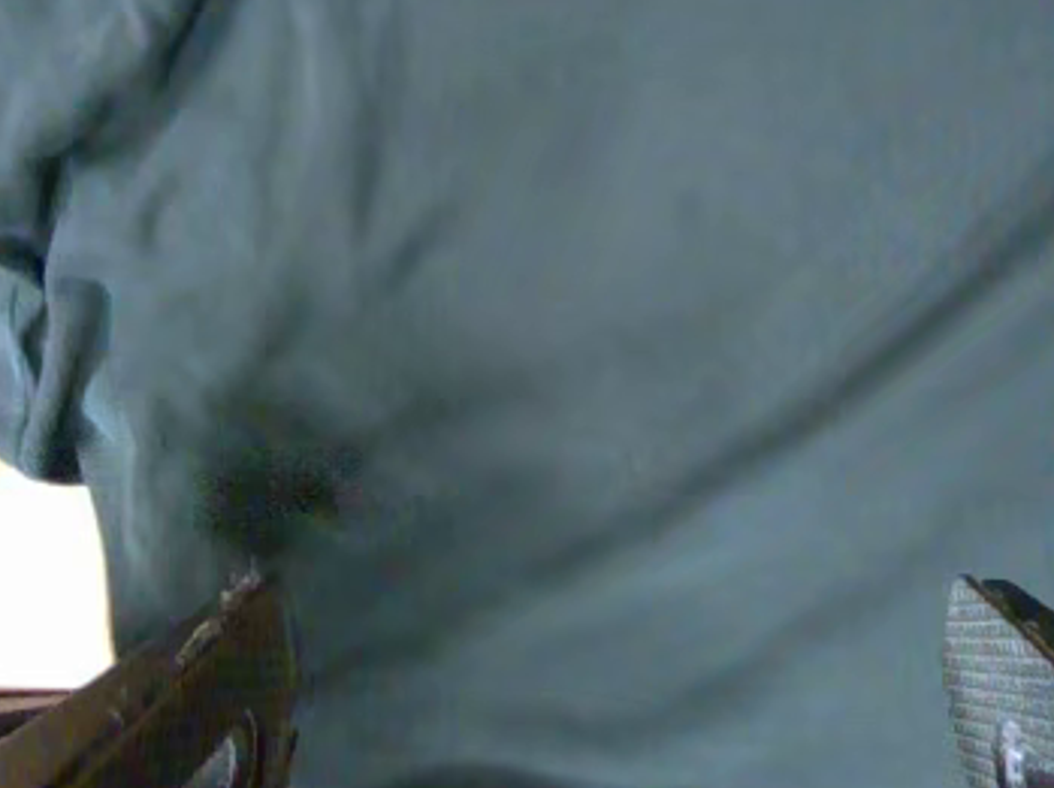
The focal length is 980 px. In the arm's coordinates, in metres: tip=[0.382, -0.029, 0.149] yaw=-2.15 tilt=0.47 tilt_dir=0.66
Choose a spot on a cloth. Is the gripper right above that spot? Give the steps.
Cloth: at (835, 176)
Going straight down, the gripper lands at: (938, 239)
Offset right in the image ≈ -0.026 m
Offset up in the image ≈ 0.013 m
Image right, in the arm's axes = (cos(yaw), sin(yaw)) = (cos(-2.15), sin(-2.15)) = (-0.547, -0.837)
Image up, in the arm's axes = (-sin(yaw), cos(yaw)) = (0.837, -0.547)
Move = offset right · image right + offset up · image up = -0.026 · (-0.547, -0.837) + 0.013 · (0.837, -0.547) = (0.025, 0.015) m
Goal = tip + move = (0.382, -0.029) + (0.025, 0.015) = (0.407, -0.014) m
Length of the move = √(0.025² + 0.015²) = 0.029 m
Lined up (within 0.02 m)? 0.029 ≥ 0.02, so no
